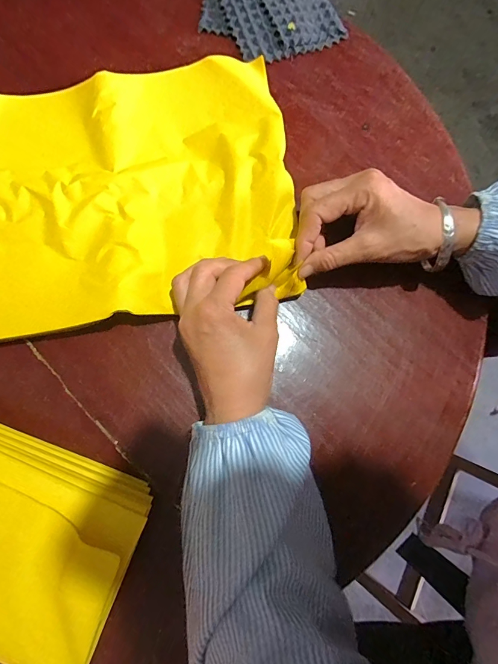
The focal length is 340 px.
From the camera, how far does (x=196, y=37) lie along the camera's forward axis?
0.399m

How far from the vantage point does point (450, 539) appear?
0.879ft

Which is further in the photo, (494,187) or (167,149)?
(167,149)

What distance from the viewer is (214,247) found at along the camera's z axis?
0.338m

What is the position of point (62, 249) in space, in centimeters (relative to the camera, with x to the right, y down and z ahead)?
(-18.1, -7.9, 31.9)

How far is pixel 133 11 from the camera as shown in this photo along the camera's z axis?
0.403m

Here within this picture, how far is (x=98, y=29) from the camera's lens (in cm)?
38.8

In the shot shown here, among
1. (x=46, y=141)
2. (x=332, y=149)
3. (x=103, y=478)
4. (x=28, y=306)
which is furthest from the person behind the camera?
(x=332, y=149)

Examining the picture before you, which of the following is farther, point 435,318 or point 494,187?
point 435,318

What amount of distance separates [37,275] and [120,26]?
1.042 ft

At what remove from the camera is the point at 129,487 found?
0.274 metres

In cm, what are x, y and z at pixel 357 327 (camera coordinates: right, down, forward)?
(10.5, -0.3, 35.3)

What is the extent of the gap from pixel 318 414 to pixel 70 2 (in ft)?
1.774

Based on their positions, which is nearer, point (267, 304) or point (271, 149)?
point (267, 304)

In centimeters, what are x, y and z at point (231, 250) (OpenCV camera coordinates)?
(-1.9, -7.9, 33.9)

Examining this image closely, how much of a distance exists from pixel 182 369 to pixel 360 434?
0.174m

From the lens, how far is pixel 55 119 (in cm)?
34.1

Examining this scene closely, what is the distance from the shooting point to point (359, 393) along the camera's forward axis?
1.099 ft

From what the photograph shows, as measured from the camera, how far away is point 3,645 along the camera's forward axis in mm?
196

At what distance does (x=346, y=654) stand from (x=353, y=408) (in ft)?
0.571

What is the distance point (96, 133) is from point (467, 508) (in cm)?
98.6

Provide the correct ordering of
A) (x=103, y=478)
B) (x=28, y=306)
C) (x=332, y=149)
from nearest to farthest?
1. (x=103, y=478)
2. (x=28, y=306)
3. (x=332, y=149)

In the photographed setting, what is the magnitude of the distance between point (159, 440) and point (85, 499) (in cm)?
8.5
